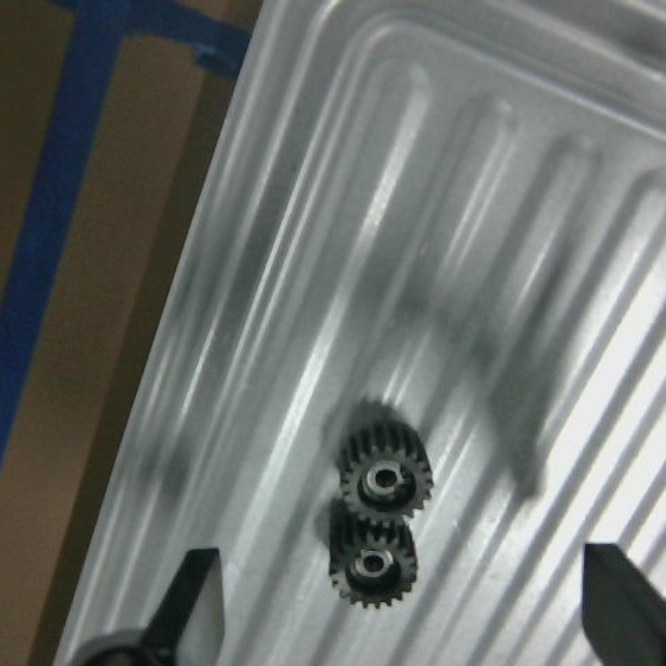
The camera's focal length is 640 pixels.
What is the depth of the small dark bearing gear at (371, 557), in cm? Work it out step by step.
Physical span ≈ 2.1 cm
Edge pixels: (331, 557), (417, 559)
Span in the image = √((417 - 331)² + (559 - 557)²) = 86 px
Depth = focal length · physical span / span in the image = 640 · 2.1 / 86 = 15.6 cm
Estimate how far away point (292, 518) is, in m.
0.16
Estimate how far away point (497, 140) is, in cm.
13.5
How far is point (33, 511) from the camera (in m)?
0.16
